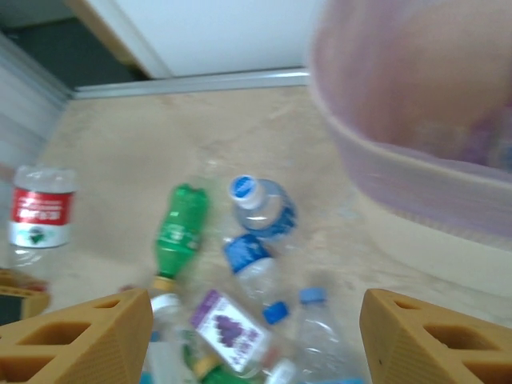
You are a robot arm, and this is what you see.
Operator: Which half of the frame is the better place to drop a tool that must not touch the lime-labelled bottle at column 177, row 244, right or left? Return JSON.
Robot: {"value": "right"}
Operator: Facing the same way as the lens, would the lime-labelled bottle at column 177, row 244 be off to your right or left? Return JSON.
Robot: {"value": "left"}
